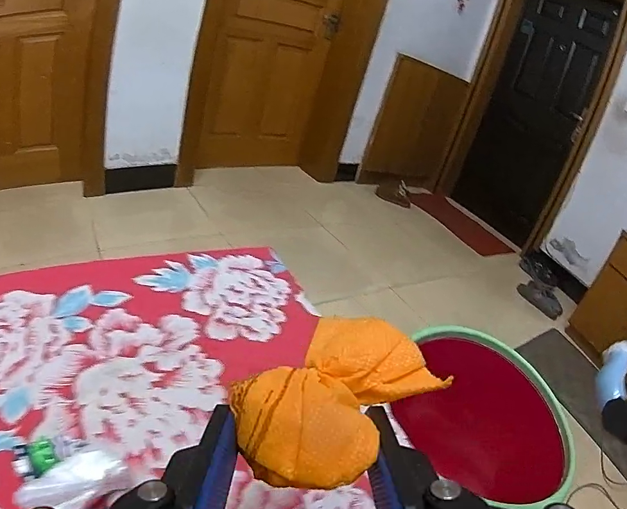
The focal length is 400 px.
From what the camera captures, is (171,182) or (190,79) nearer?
(190,79)

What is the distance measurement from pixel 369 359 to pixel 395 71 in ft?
7.785

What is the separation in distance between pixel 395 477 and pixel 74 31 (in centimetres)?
193.8

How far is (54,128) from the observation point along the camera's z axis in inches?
59.32

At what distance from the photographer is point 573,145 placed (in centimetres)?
205.0

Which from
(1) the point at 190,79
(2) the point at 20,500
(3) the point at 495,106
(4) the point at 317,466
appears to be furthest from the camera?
(3) the point at 495,106

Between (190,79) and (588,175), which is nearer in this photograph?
(190,79)

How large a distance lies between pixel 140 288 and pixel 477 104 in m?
2.779

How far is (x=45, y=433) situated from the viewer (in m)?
0.202

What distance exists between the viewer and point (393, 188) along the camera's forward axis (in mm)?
2427

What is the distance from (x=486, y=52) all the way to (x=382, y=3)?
37.73 inches

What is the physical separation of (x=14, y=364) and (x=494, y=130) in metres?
2.931

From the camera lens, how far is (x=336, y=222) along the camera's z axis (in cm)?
193.8

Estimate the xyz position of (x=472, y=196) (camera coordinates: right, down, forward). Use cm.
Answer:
(117.2, -46.0, 275.9)

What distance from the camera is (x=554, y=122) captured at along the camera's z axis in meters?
2.148

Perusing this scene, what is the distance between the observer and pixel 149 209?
1.621 metres

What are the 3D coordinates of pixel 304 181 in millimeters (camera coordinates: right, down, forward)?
(-51, -432, 2305)

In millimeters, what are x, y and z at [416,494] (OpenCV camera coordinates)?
(23, 51, 72)

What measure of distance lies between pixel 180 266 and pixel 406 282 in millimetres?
1323

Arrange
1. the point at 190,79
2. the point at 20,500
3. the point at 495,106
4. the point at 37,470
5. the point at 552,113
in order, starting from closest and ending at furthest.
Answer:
the point at 20,500
the point at 37,470
the point at 190,79
the point at 552,113
the point at 495,106

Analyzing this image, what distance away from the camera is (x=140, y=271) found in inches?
14.93

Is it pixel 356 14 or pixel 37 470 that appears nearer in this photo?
pixel 37 470

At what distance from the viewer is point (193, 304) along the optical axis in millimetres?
358
